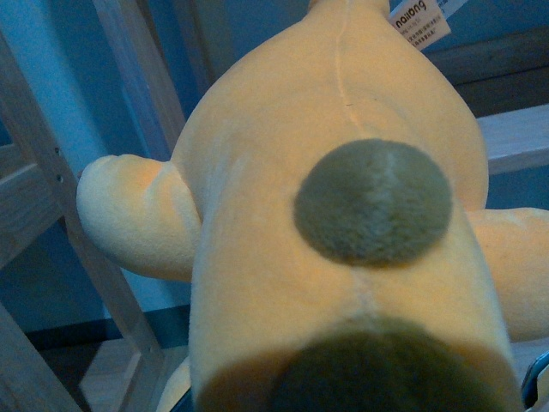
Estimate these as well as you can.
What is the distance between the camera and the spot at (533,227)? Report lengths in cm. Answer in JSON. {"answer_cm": 10}
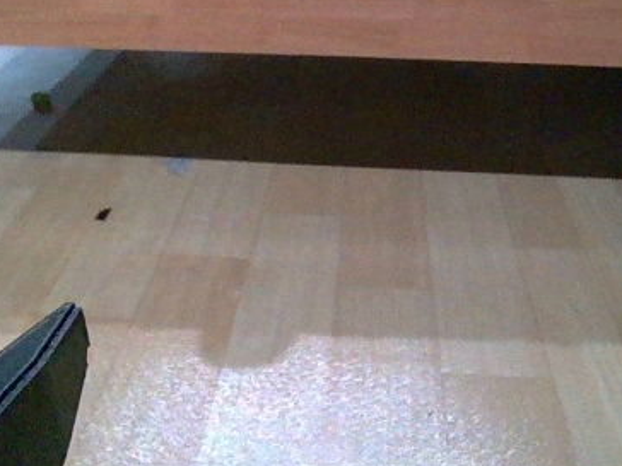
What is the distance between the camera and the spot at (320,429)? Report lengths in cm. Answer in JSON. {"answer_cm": 76}
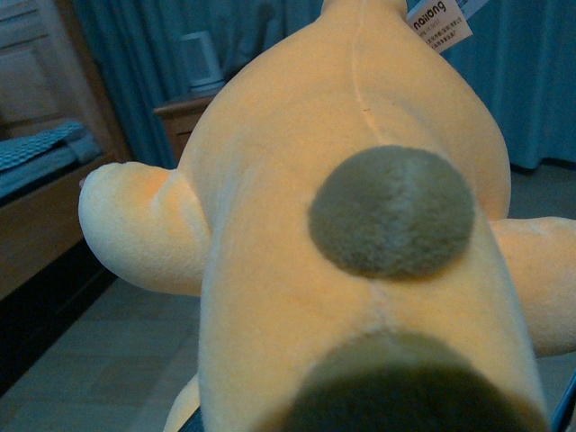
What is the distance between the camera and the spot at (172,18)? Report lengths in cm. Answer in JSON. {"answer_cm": 126}
